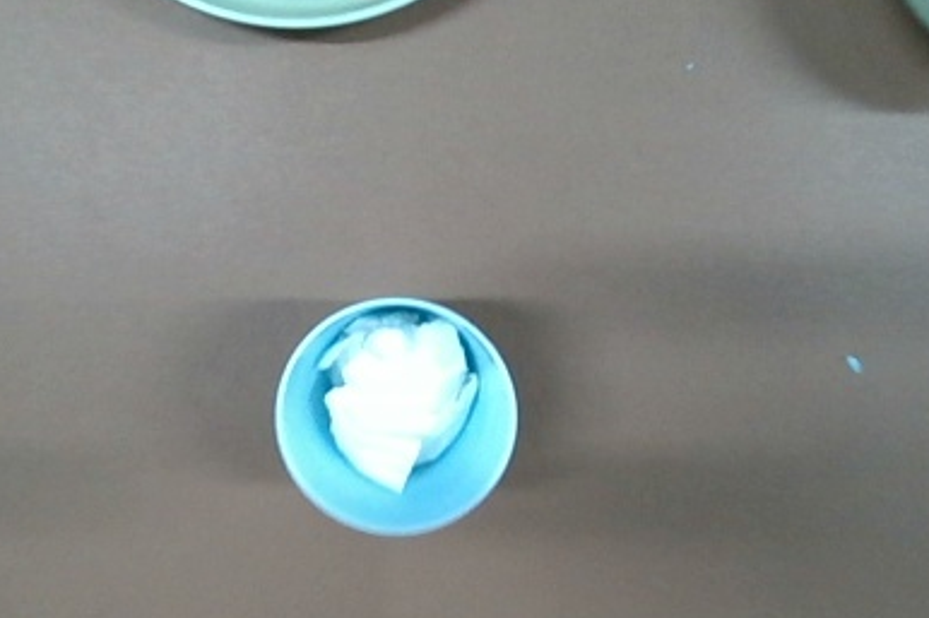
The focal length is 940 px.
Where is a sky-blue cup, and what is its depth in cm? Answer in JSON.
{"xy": [446, 486], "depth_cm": 33.1}
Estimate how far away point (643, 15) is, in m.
0.351
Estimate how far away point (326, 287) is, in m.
0.375
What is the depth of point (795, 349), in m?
0.368
